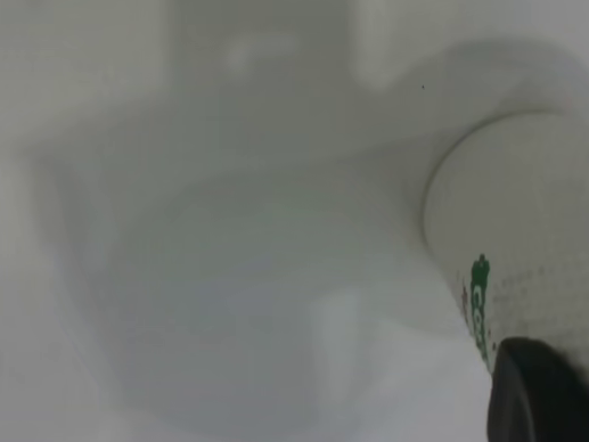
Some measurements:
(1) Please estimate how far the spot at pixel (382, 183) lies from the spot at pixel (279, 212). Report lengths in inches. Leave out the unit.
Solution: 1.3
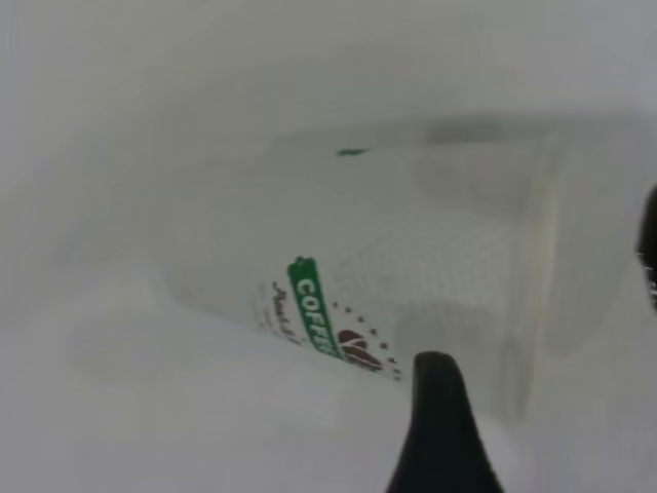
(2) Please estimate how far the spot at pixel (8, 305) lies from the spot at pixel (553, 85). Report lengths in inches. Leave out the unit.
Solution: 10.5
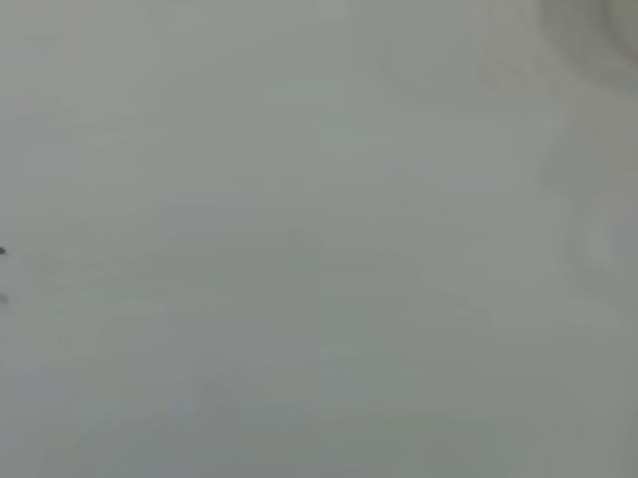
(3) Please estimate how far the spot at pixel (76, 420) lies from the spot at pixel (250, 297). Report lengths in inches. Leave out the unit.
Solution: 3.1
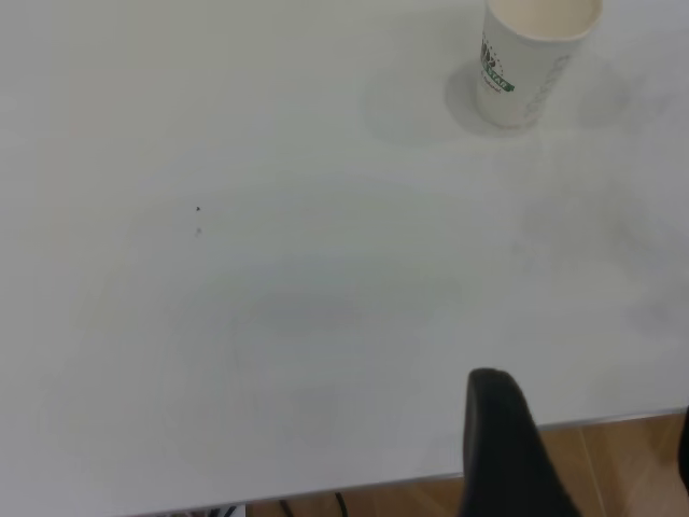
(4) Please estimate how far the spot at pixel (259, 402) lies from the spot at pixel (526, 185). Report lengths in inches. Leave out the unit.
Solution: 11.2
